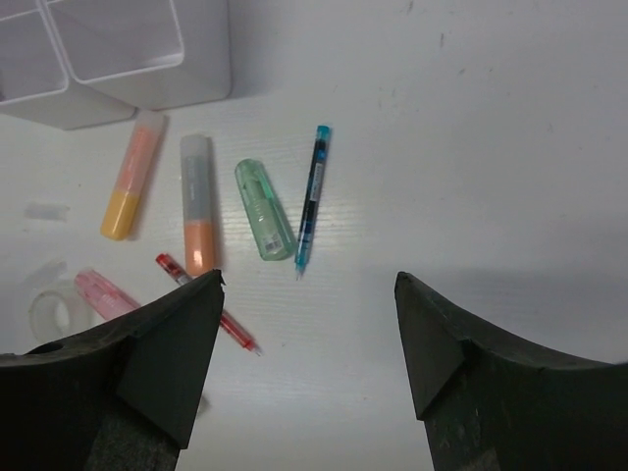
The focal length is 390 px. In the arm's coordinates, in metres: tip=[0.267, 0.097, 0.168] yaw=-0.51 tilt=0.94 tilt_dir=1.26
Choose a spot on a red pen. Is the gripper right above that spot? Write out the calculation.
Red pen: pixel (167, 262)
Spot straight below the gripper: (368, 265)
Offset right in the image: about -0.172 m
Offset up in the image: about 0.000 m
Image right, in the arm's axes = (cos(yaw), sin(yaw)) = (cos(-0.51), sin(-0.51)) = (0.873, -0.488)
Image up, in the arm's axes = (-sin(yaw), cos(yaw)) = (0.488, 0.873)
Move = offset right * image right + offset up * image up = -0.172 * (0.873, -0.488) + 0.000 * (0.488, 0.873) = (-0.150, 0.084) m
Target = tip + move = (0.267, 0.097) + (-0.150, 0.084) = (0.117, 0.181) m
Length of the move = sqrt((-0.150)^2 + 0.084^2) = 0.172 m
Lined up (within 0.02 m)? 0.172 >= 0.02, so no
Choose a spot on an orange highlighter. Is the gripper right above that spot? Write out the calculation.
Orange highlighter: pixel (119, 218)
Spot straight below the gripper: (368, 265)
Offset right in the image: about -0.211 m
Offset up in the image: about 0.038 m
Image right, in the arm's axes = (cos(yaw), sin(yaw)) = (cos(-0.51), sin(-0.51)) = (0.873, -0.488)
Image up, in the arm's axes = (-sin(yaw), cos(yaw)) = (0.488, 0.873)
Move = offset right * image right + offset up * image up = -0.211 * (0.873, -0.488) + 0.038 * (0.488, 0.873) = (-0.166, 0.136) m
Target = tip + move = (0.267, 0.097) + (-0.166, 0.136) = (0.101, 0.233) m
Length of the move = sqrt((-0.166)^2 + 0.136^2) = 0.215 m
Lined up (within 0.02 m)? 0.215 >= 0.02, so no
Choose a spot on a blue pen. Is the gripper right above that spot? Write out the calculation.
Blue pen: pixel (324, 132)
Spot straight below the gripper: (368, 265)
Offset right in the image: about -0.033 m
Offset up in the image: about 0.103 m
Image right, in the arm's axes = (cos(yaw), sin(yaw)) = (cos(-0.51), sin(-0.51)) = (0.873, -0.488)
Image up, in the arm's axes = (-sin(yaw), cos(yaw)) = (0.488, 0.873)
Move = offset right * image right + offset up * image up = -0.033 * (0.873, -0.488) + 0.103 * (0.488, 0.873) = (0.021, 0.106) m
Target = tip + move = (0.267, 0.097) + (0.021, 0.106) = (0.288, 0.203) m
Length of the move = sqrt(0.021^2 + 0.106^2) = 0.108 m
Lined up (within 0.02 m)? 0.108 >= 0.02, so no
